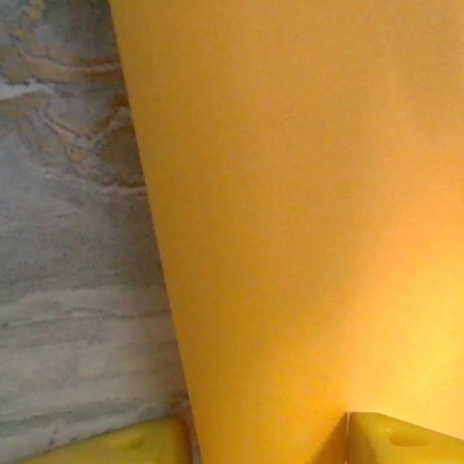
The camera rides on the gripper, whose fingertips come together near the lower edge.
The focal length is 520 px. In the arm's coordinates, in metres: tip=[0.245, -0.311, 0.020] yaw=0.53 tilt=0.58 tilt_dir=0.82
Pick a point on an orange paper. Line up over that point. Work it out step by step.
Orange paper: at (330, 192)
Going straight down, the gripper lands at: (262, 442)
Offset right in the image ~ 0.014 m
Offset up in the image ~ 0.044 m
Image right, in the arm's axes = (cos(yaw), sin(yaw)) = (cos(0.53), sin(0.53)) = (0.863, 0.506)
Image up, in the arm's axes = (-sin(yaw), cos(yaw)) = (-0.506, 0.863)
Move = offset right * image right + offset up * image up = 0.014 * (0.863, 0.506) + 0.044 * (-0.506, 0.863) = (-0.010, 0.045) m
New position = tip + move = (0.245, -0.311) + (-0.010, 0.045) = (0.235, -0.266) m
Distance to move = sqrt((-0.010)**2 + 0.045**2) = 0.046 m
Lined up already (within 0.02 m)? 0.046 >= 0.02, so no
